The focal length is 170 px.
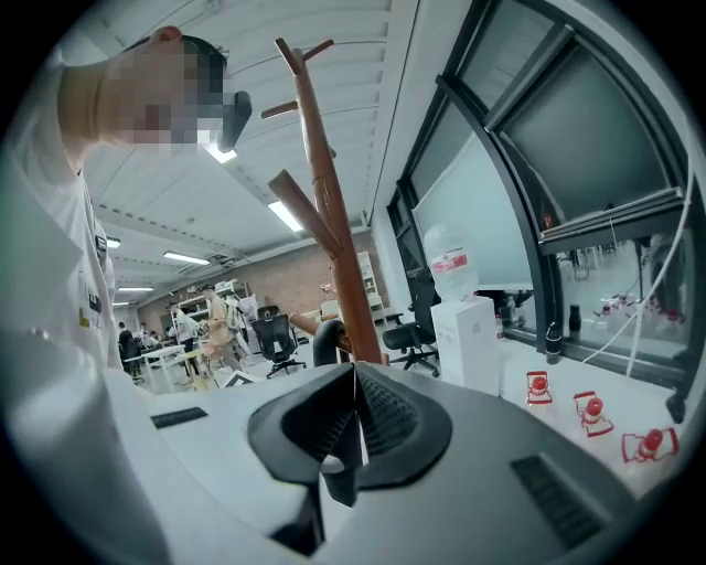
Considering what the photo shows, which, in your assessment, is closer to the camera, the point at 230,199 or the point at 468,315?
the point at 468,315

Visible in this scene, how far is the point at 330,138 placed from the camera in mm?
1672

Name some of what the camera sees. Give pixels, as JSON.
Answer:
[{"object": "black handle", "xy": [323, 345]}, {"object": "pole", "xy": [331, 253]}]

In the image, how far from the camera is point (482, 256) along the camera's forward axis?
51.71 inches

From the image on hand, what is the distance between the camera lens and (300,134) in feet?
4.876

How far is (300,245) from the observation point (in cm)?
435.1

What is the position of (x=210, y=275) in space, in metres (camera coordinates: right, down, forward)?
(-4.665, -0.184, 4.365)

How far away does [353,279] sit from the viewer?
0.182 m

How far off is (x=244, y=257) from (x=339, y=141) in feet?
13.079

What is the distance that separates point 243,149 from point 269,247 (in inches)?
123.21

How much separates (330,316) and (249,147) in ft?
12.626

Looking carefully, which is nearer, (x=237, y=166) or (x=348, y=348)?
(x=348, y=348)

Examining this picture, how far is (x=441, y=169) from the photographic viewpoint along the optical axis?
1557mm

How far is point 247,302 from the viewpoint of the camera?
3.688 metres

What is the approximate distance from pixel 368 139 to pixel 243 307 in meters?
4.330

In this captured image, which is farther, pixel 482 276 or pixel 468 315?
pixel 482 276

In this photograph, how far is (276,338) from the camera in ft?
7.410

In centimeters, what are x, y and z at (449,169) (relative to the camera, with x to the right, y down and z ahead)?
(93.7, -111.5, 135.2)
